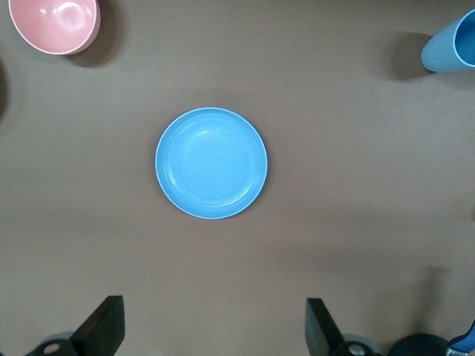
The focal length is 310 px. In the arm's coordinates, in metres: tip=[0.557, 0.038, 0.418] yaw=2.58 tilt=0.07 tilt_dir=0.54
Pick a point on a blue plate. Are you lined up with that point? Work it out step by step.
Blue plate: pixel (210, 161)
Going straight down, the gripper lands at: (237, 185)
Offset right in the image ≈ -0.048 m
Offset up in the image ≈ 0.044 m
Image right, in the arm's axes = (cos(yaw), sin(yaw)) = (cos(2.58), sin(2.58)) = (-0.846, 0.533)
Image up, in the arm's axes = (-sin(yaw), cos(yaw)) = (-0.533, -0.846)
Move = offset right × image right + offset up × image up = -0.048 × (-0.846, 0.533) + 0.044 × (-0.533, -0.846) = (0.017, -0.063) m
Goal = tip + move = (0.557, 0.038) + (0.017, -0.063) = (0.574, -0.025) m
Distance to move = √(0.017² + (-0.063)²) = 0.065 m
Lined up (within 0.02 m)? 0.065 ≥ 0.02, so no
